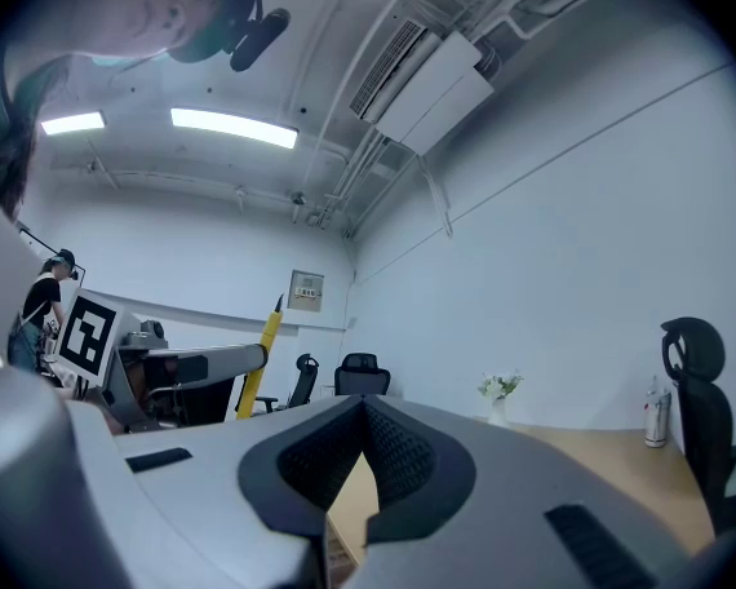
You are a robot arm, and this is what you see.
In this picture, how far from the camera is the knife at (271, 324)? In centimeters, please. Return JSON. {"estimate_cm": 19.0}
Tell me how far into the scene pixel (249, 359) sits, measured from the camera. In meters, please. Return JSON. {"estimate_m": 0.157}
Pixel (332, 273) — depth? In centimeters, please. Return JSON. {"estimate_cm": 288.5}
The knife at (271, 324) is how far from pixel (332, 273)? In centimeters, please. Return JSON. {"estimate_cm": 275.2}
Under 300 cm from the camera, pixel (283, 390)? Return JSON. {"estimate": true}
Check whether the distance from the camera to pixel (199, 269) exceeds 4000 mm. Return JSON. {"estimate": false}
